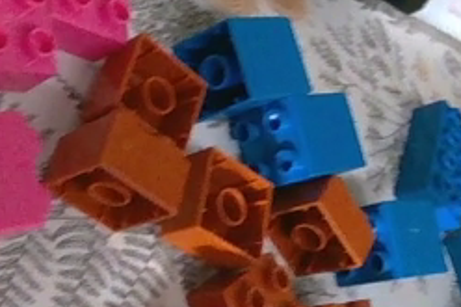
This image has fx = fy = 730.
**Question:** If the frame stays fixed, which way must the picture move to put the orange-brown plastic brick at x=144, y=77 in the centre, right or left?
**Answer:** Right.

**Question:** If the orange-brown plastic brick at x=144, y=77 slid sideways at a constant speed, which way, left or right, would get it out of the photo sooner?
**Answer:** Left.

